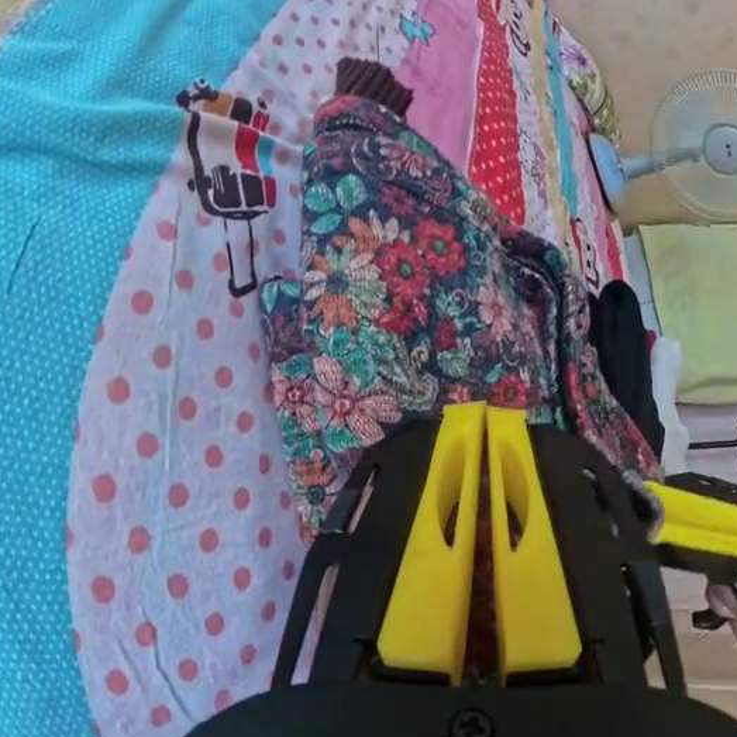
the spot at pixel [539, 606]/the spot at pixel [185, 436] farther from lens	The spot at pixel [185, 436]
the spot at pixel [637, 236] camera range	154.3 cm
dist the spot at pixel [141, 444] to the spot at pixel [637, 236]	204.0 cm
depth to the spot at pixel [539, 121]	55.2 cm
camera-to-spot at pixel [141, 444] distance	12.8 cm
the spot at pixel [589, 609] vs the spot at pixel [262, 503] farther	The spot at pixel [262, 503]
